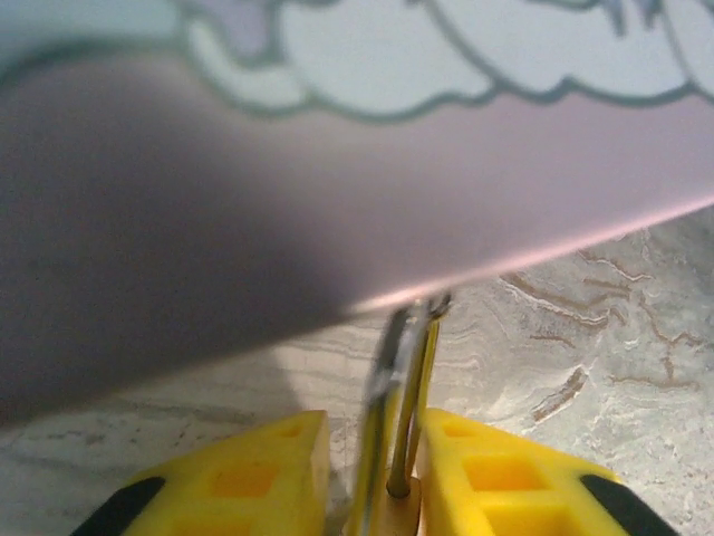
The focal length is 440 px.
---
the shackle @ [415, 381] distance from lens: 106mm
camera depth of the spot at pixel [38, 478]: 75mm
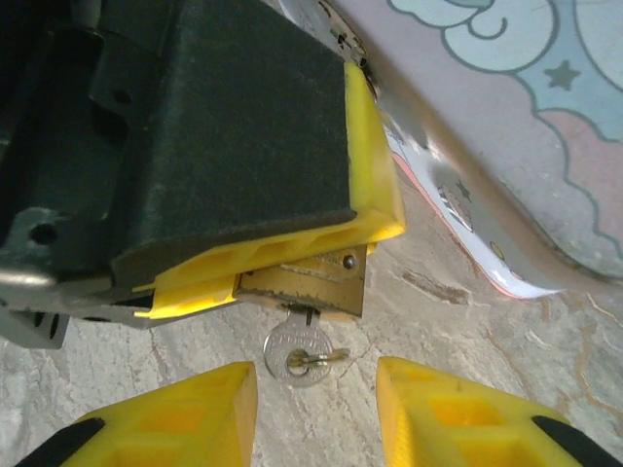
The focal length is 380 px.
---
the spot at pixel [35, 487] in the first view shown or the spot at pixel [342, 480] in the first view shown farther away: The spot at pixel [342, 480] in the first view shown
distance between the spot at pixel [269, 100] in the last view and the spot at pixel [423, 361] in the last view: 108mm
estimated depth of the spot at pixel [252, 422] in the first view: 91mm
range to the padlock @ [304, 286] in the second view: 83mm
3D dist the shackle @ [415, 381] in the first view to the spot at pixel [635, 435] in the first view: 86mm
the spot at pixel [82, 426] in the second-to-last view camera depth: 78mm
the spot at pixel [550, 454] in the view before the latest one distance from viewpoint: 69mm
